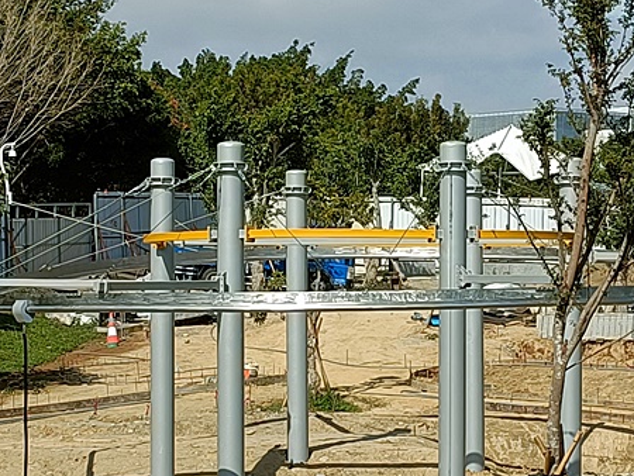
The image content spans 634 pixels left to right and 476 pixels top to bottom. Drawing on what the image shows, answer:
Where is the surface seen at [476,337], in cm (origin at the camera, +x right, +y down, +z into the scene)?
(186, 115, 1554)

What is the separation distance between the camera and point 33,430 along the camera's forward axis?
64.0 feet

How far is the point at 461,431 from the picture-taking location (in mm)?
12128

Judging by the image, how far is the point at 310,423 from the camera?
19.7 m

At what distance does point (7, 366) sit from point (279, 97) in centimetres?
2964

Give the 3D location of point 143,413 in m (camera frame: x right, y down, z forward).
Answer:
(-2.73, 2.75, 21.21)

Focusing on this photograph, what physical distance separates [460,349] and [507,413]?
833 centimetres

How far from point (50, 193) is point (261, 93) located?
12976 millimetres

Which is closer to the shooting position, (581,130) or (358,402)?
(581,130)

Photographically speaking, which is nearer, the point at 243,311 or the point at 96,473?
the point at 243,311

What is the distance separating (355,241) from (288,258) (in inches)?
47.0

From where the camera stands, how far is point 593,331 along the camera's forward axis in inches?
1166

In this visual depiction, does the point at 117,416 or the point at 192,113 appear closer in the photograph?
the point at 117,416

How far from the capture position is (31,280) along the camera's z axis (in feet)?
39.9

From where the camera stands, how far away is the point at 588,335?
29.6 m

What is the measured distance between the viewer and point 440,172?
498 inches

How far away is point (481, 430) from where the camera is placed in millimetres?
16143

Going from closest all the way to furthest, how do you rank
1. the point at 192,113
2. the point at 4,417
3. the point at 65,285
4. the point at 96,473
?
1. the point at 65,285
2. the point at 96,473
3. the point at 4,417
4. the point at 192,113

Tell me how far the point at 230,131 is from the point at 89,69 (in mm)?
6483

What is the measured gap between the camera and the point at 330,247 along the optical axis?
53.6 feet

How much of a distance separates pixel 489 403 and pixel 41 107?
21.9 metres

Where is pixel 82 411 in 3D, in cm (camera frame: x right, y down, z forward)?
(-369, 274, 2134)

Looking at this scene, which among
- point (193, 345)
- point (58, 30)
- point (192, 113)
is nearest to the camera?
point (193, 345)
